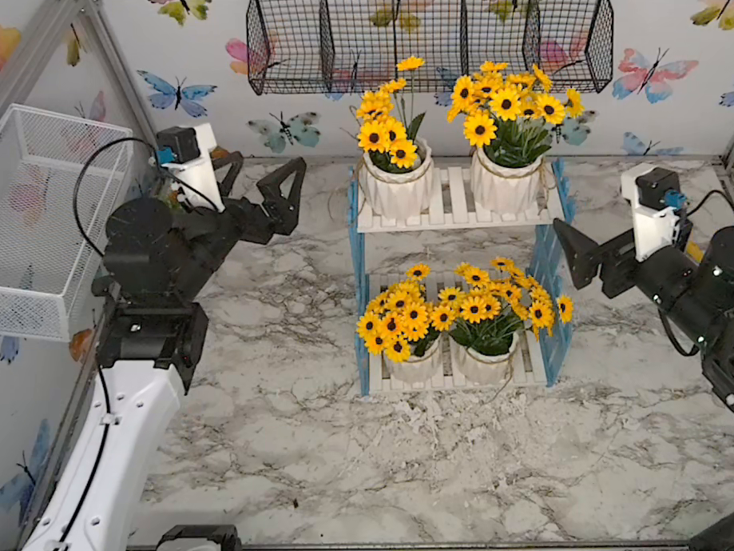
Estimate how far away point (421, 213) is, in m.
0.78
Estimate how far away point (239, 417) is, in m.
0.90
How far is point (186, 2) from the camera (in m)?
1.00
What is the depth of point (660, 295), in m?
0.59
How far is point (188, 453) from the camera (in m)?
0.87
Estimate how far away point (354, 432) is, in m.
0.88
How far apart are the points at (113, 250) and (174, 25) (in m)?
0.64
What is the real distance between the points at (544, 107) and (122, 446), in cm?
52.5
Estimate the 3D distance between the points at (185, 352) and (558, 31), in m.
0.77
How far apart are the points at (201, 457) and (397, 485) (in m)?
0.28
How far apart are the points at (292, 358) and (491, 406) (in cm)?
32.1
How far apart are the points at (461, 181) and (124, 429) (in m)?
0.50
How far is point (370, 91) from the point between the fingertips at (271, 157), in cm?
14.1
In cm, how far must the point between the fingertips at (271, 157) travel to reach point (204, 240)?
14.1
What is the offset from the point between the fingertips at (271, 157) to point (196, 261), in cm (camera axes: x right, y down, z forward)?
-4.9, 11.4, -10.3
